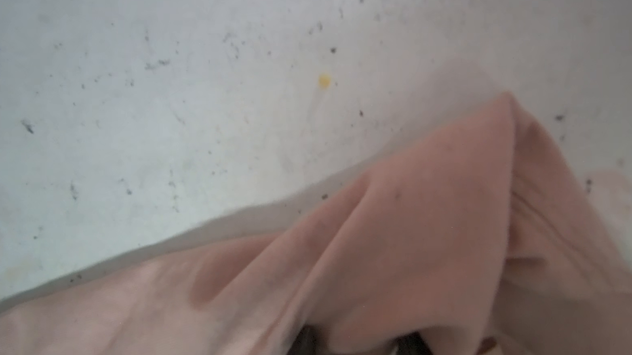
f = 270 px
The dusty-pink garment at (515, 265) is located 57 millimetres from the end effector's fingertips.
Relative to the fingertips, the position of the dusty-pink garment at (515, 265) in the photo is higher.
